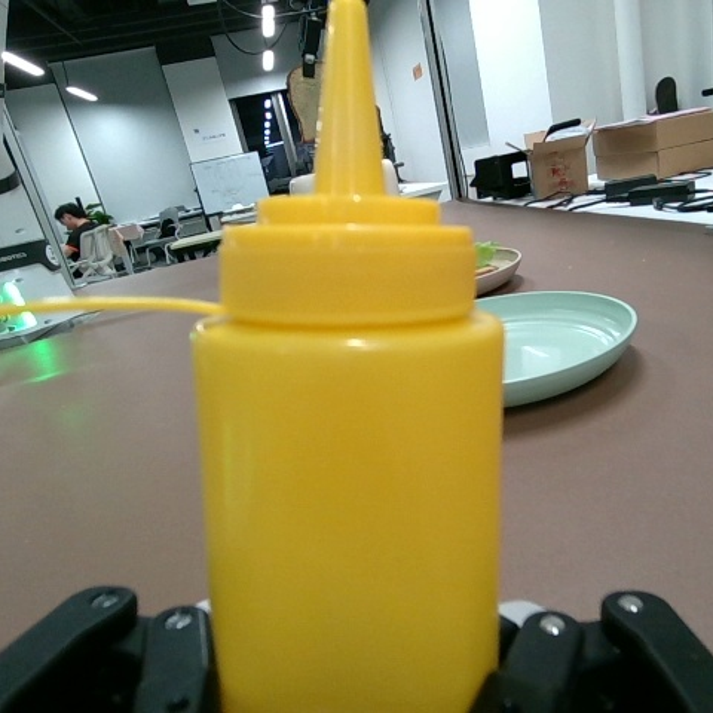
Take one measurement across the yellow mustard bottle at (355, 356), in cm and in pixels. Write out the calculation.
Physical span ≈ 4.5 cm
Opposite edges: (195, 356), (501, 356)
Apparent span = 501 − 195 = 306 px
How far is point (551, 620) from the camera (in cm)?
10.9
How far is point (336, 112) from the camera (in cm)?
8.6
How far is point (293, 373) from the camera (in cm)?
7.6
